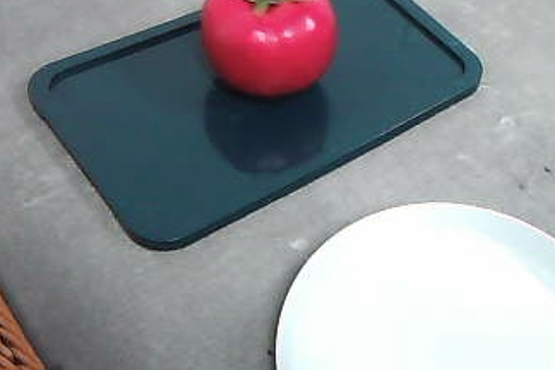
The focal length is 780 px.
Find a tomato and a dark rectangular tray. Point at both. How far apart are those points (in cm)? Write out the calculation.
Tomato: pixel (268, 21), depth ≈ 46.8 cm
Dark rectangular tray: pixel (184, 153), depth ≈ 47.0 cm
Gap in the image plane ≈ 9.4 cm
Depth gap = 47.0 - 46.8 = 0.2 cm
Total distance = √(gap in the image plane² + depth gap²) = √(9.4² + 0.2²) = 9.4 cm
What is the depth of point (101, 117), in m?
0.48
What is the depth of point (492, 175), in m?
0.49
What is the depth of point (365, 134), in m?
0.49
